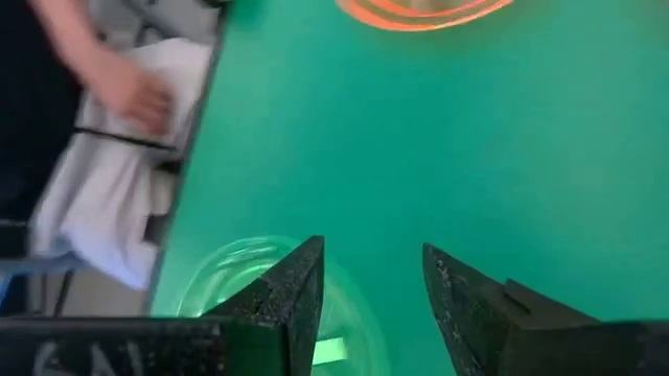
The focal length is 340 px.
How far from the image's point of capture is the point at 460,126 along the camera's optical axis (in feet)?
0.60

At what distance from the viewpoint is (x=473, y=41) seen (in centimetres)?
18.6

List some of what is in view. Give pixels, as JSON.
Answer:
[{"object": "green plate", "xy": [235, 287]}]

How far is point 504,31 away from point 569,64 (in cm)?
3.7

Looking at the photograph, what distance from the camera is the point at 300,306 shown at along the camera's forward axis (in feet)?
0.23

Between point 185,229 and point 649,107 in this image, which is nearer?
point 649,107

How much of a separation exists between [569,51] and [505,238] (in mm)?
97

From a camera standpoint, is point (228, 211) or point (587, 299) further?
point (228, 211)

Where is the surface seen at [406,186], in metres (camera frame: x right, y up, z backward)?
(0.040, 0.002, -0.192)

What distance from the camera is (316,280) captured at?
0.284 feet

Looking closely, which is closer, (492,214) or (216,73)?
(492,214)

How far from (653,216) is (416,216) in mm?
100

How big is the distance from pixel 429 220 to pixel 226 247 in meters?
0.15

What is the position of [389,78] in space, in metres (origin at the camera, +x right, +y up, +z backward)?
(0.033, 0.068, -0.207)

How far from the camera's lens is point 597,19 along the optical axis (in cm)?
16.0

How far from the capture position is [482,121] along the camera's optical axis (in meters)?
0.18

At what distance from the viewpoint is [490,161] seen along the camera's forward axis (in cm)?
17.3

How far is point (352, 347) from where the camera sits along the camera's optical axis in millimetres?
192
